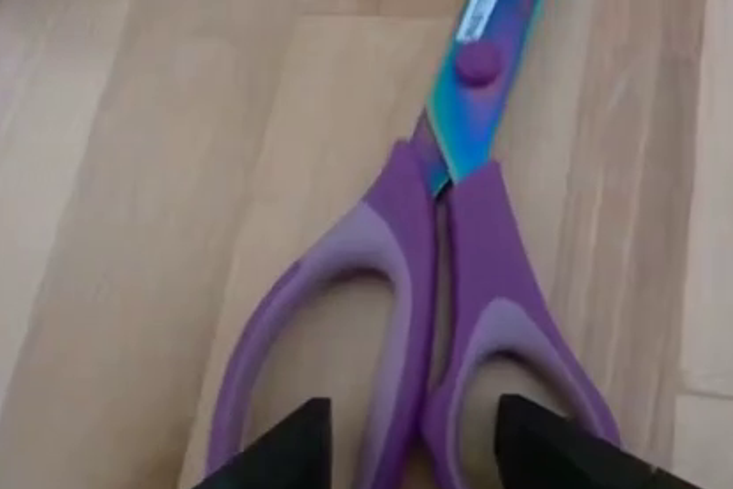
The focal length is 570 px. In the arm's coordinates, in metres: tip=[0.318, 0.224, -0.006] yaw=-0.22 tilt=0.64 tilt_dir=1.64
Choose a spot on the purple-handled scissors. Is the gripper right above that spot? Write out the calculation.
Purple-handled scissors: pixel (419, 336)
Spot straight below the gripper: (413, 417)
Error right in the image ~ 0.003 m
Error up in the image ~ 0.015 m
Image right, in the arm's axes = (cos(yaw), sin(yaw)) = (cos(-0.22), sin(-0.22)) = (0.976, -0.218)
Image up, in the arm's axes = (-sin(yaw), cos(yaw)) = (0.218, 0.976)
Move = error right * image right + error up * image up = 0.003 * (0.976, -0.218) + 0.015 * (0.218, 0.976) = (0.006, 0.014) m
Goal = tip + move = (0.318, 0.224) + (0.006, 0.014) = (0.324, 0.238) m
Length of the move = sqrt(0.006**2 + 0.014**2) = 0.015 m
Lined up (within 0.02 m)? 0.015 < 0.02, so yes
